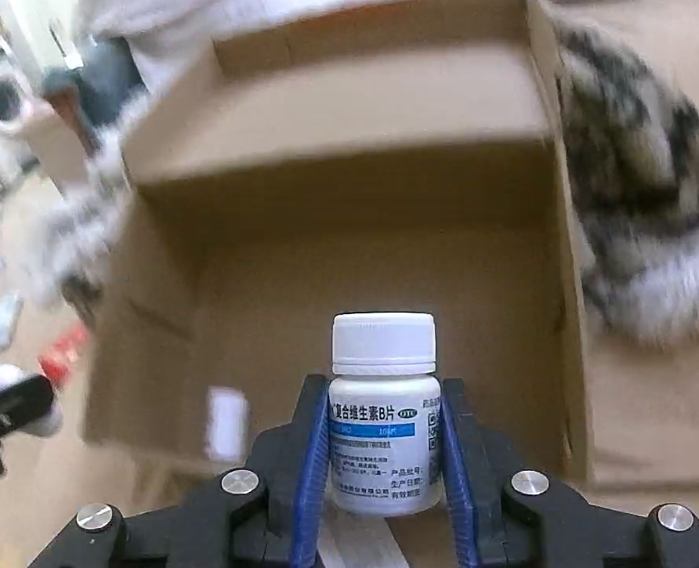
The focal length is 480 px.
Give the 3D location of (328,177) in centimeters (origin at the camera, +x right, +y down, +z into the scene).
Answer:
(-1.3, -6.5, 29.0)

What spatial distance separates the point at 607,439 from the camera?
258 mm

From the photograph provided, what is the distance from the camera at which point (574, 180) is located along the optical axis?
0.33 m

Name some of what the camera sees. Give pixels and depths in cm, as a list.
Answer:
- pill bottle (384,414): 10.2 cm

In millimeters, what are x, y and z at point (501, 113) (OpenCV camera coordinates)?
(87, -99, 257)

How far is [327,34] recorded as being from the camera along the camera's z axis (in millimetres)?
382

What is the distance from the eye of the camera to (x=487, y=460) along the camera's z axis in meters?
0.08

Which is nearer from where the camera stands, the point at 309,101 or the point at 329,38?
the point at 309,101

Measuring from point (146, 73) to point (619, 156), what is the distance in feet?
1.98

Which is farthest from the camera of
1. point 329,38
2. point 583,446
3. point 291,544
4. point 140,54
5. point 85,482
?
point 140,54

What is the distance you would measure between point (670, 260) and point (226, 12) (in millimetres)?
563

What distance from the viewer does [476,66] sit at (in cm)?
31.3

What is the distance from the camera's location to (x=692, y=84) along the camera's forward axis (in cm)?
50.8

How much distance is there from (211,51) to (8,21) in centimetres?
311.6

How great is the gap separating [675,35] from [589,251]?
2.214 ft

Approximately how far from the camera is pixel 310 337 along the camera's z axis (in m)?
0.34

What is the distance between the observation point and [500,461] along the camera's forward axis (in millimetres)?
84

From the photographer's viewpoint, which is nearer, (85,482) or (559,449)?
(559,449)
